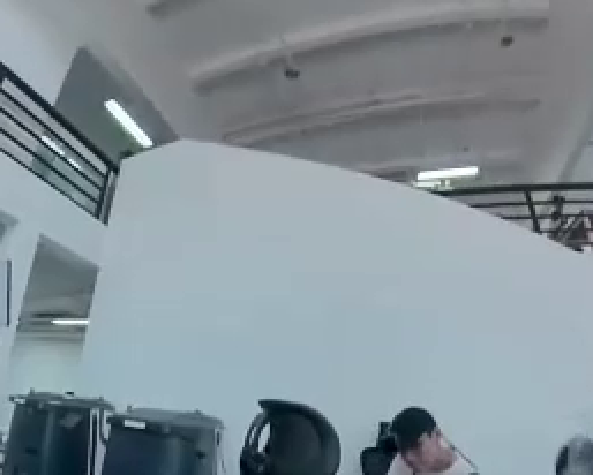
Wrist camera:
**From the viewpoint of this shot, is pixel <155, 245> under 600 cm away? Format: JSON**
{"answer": true}

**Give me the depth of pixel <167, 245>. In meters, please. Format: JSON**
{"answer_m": 3.105}

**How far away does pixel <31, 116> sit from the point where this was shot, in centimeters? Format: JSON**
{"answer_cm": 270.0}

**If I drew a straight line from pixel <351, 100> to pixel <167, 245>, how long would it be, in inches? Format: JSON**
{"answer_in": 226.5}

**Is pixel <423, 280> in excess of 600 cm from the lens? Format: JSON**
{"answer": false}

